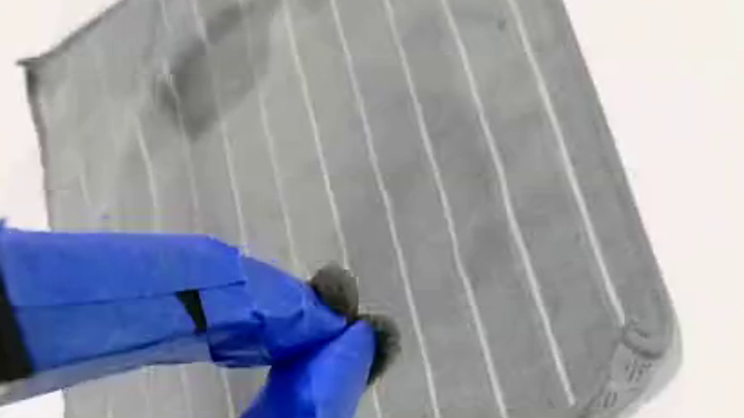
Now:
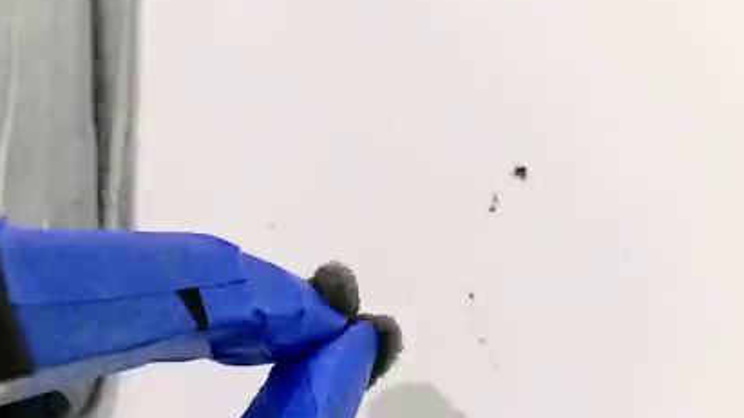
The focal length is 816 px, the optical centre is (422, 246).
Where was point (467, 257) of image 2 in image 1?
[731, 275]
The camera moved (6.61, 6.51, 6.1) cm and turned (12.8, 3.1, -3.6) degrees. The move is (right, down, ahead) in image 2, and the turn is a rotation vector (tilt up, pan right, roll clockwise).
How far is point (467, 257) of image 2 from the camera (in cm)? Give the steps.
Match in image 1: (731, 275)
Lens distortion: small
Corrected for the turn = (731, 275) rotated by (-12.8, -3.1, 3.6) degrees = (683, 478)
Disparity in y = 478 − 257 = 221 px
Pixels from centre = 478 − 246 = 232 px
Depth = (focal length × move down − pixels from centre × move ahead) ÷ disparity = (816 × 6.51 − 232 × 6.1) ÷ 221 = (5312.16 − 1415.2) ÷ 221 = 3896.96 ÷ 221 = 17.6 cm
